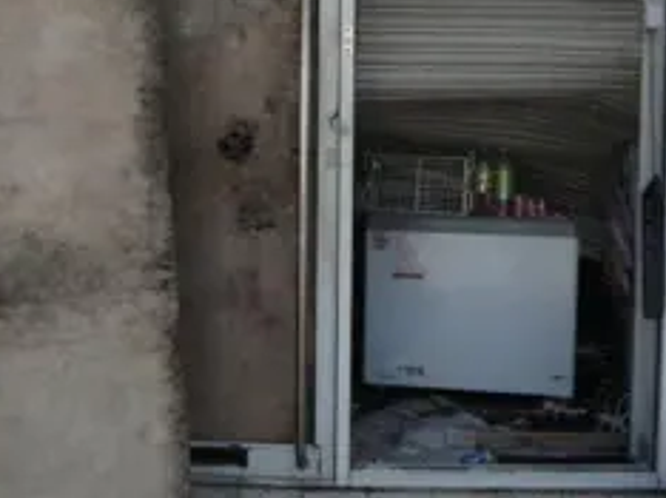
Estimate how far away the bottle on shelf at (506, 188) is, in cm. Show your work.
Endpoints: (505, 153), (505, 216)
Physical size ≈ 24.0 cm
Size in pixels = 216 − 153 = 63 px
Focal length ≈ 1200 px
Distance = focal length × physical size / size in pixels = 1200 × 24.0 / 63 = 457.1 cm
